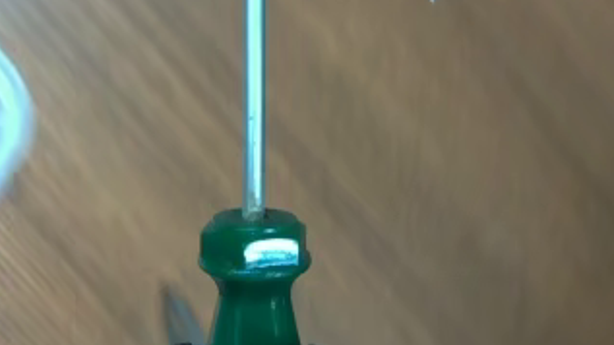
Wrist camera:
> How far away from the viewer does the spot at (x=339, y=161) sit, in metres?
The spot at (x=339, y=161) sits about 0.302 metres away.
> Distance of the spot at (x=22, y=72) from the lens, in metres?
Around 0.253 metres.
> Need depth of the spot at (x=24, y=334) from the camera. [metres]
Its depth is about 0.237 metres.
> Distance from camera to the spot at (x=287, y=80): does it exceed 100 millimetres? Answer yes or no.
yes
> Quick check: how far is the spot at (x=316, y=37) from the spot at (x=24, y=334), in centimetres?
Straight line: 18.7 centimetres.
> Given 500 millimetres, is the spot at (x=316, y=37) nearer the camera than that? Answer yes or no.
yes
